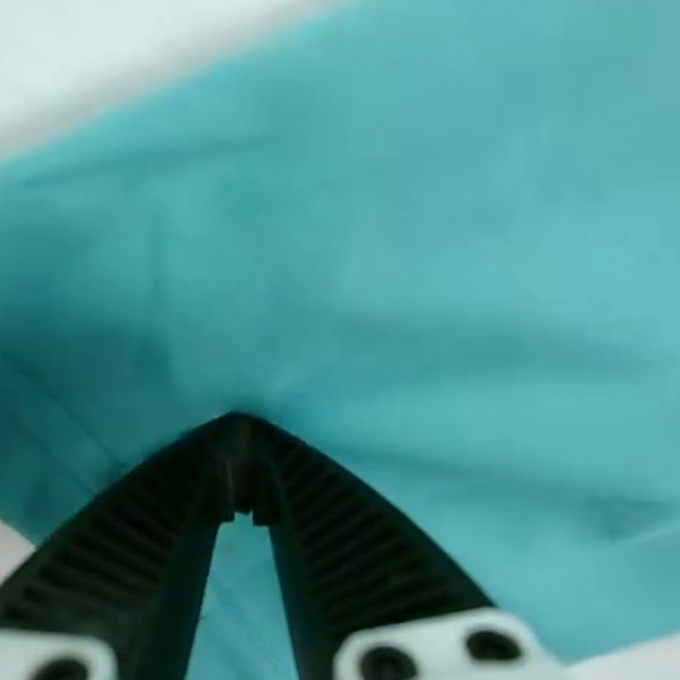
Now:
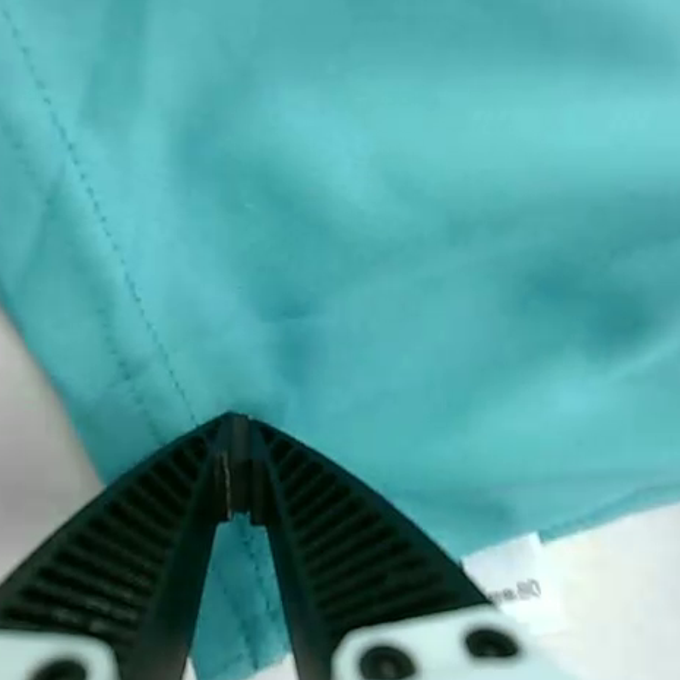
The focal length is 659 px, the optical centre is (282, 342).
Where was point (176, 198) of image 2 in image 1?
hidden
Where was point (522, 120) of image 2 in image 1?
[485, 400]
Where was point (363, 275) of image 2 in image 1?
hidden
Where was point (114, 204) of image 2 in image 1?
hidden
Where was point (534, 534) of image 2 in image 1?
hidden
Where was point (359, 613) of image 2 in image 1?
on the gripper
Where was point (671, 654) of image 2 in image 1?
out of view
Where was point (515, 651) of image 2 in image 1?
on the gripper
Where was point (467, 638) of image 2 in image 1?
on the gripper
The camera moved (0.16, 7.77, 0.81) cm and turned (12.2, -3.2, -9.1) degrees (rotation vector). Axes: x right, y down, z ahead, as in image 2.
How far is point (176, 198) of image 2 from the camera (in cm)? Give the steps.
In image 1: hidden, so can't triangulate
Estimated depth ≈ 11.0 cm
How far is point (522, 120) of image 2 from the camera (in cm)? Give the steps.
In image 1: (485, 400)
Lens distortion: small
With the camera's turn undone = (485, 400) rotated by (-12.2, 3.2, 9.1) degrees = (513, 586)
Parallax in y = 586 - 120 = 466 px
Pixels from centre = 586 - 342 = 244 px
Depth = (focal length × move down - pixels from centre × move ahead) / parallax = (659 × 7.77 - 244 × 0.81) / 466 = (5120.43 - 197.64) / 466 = 4922.79 / 466 = 10.6 cm
